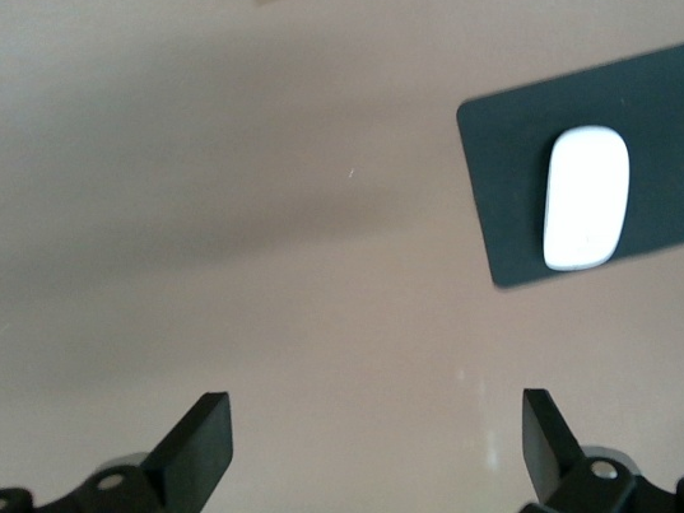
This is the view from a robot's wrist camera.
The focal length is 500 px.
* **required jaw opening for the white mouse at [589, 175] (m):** 0.06
